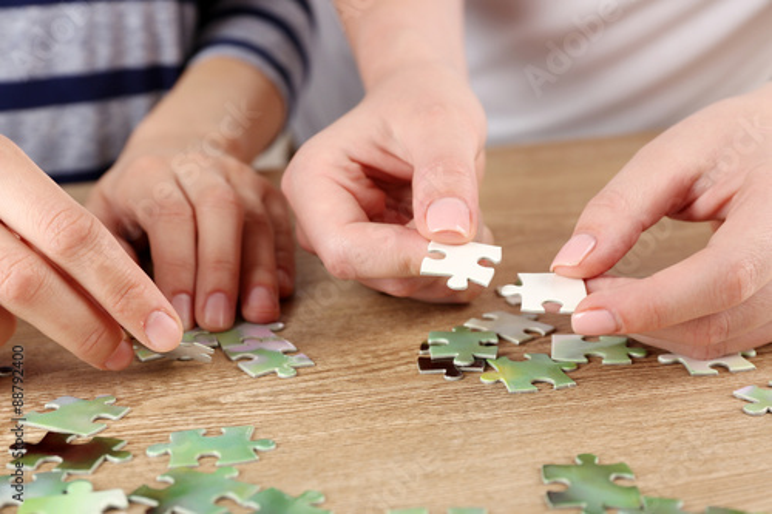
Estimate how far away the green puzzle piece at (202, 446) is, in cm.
41.2
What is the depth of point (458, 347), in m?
0.457
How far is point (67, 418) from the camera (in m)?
0.427
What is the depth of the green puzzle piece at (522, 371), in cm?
44.0
